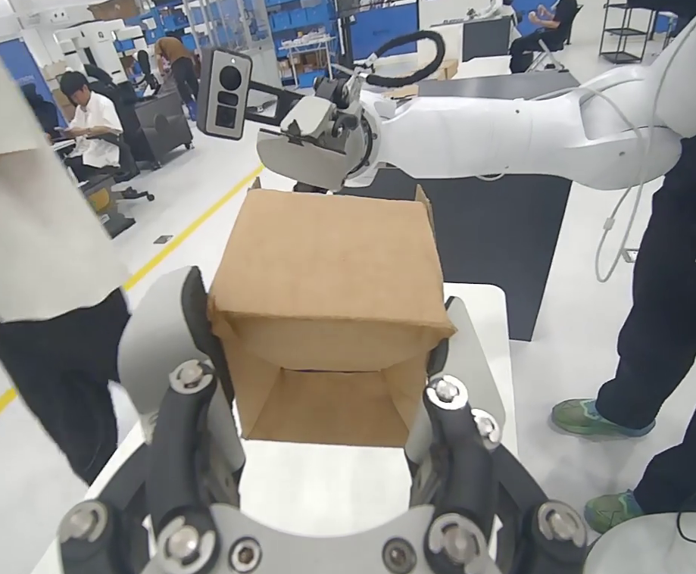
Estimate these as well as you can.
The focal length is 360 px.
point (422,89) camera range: 1.237m
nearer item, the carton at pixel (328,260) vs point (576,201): the carton at pixel (328,260)
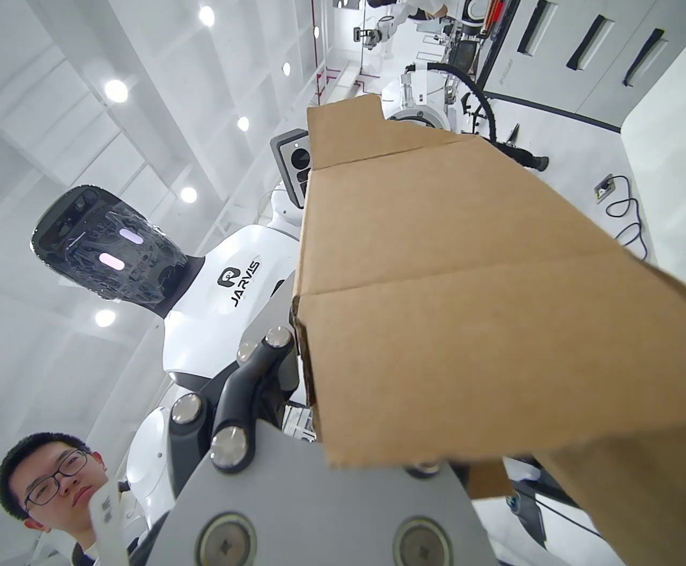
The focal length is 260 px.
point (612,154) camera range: 1.263m
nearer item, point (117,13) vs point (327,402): point (327,402)
